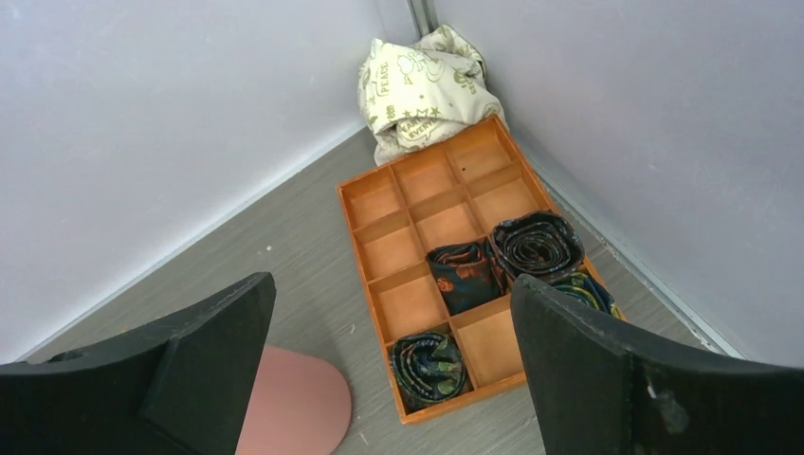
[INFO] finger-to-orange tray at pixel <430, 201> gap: 43.2 cm
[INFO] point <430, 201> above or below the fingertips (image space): above
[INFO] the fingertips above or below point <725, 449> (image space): above
